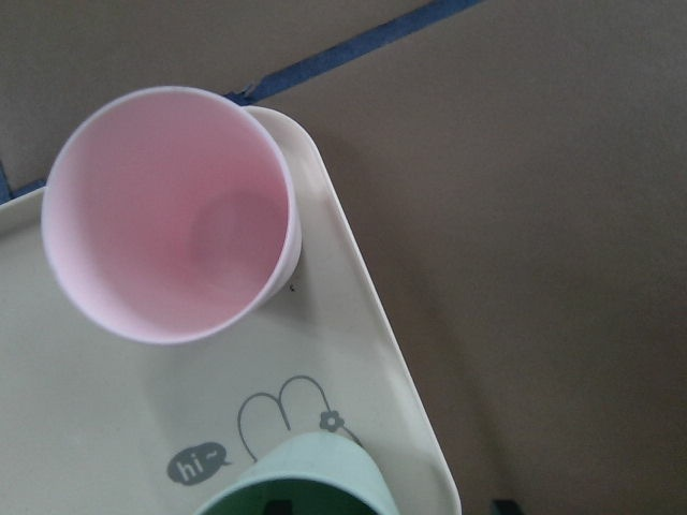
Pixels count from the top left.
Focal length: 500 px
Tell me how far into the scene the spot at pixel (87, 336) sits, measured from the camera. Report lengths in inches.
9.0 inches
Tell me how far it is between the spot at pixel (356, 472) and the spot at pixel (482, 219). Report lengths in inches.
4.8 inches
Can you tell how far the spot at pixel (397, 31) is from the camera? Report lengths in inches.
9.3 inches
